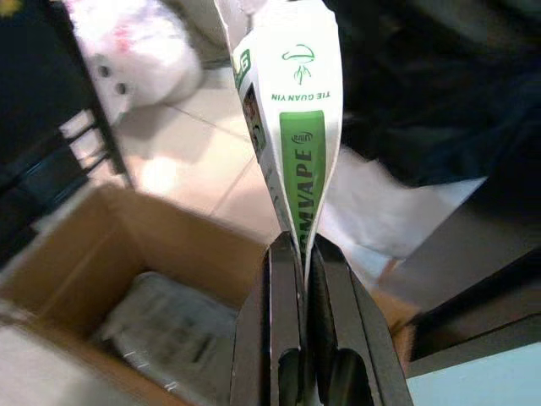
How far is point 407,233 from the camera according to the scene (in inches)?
22.44

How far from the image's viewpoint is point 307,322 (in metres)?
0.076

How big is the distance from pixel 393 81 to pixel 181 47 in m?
0.783

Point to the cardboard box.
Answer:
[160, 255]

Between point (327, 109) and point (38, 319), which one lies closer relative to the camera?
point (327, 109)

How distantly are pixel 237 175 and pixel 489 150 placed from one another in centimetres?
68.1

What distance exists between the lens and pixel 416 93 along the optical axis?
38.0 cm

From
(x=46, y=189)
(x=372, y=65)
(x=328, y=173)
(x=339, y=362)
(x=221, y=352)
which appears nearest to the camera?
(x=339, y=362)

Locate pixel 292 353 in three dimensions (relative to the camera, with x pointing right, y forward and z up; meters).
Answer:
(0.004, 0.065, -0.029)

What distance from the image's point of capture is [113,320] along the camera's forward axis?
23.31 inches

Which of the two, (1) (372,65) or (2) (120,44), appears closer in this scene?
(1) (372,65)

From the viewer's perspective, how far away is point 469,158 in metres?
0.419

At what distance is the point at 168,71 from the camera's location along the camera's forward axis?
974 mm

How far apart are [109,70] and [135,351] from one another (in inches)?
28.33

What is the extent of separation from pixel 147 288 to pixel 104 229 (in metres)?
0.195

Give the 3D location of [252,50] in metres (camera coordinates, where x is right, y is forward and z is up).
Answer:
(-0.007, 0.122, 0.053)

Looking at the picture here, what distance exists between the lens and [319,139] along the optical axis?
0.378 ft

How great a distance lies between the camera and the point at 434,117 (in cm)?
38.8

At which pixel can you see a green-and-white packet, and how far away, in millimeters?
(297,134), 115 millimeters
